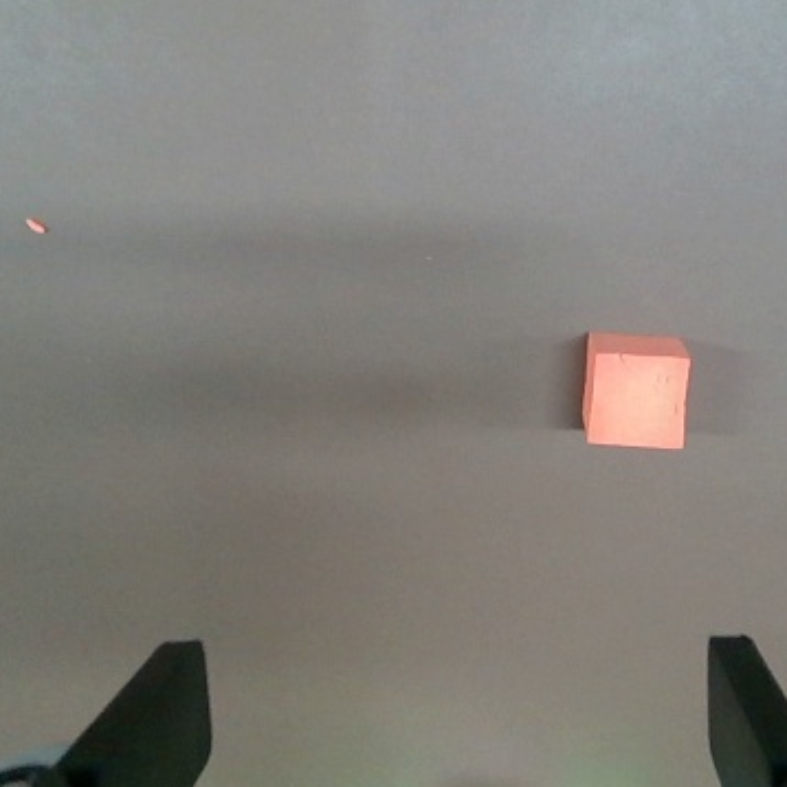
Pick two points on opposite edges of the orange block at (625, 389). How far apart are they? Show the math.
True size ≈ 6.3 cm
Edges: (586, 387), (687, 394)
Size in the image = √((687 − 586)² + (394 − 387)²) = 101 px
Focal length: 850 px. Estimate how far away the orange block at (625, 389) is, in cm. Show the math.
Depth = focal length × true size / size in the image = 850 × 6.3 / 101 = 53.0 cm
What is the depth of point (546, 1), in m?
0.524
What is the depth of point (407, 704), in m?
0.668
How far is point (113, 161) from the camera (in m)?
0.562
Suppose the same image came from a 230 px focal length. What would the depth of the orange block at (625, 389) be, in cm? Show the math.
Depth = focal length × true size / size in the image = 230 × 6.3 / 101 = 14.3 cm
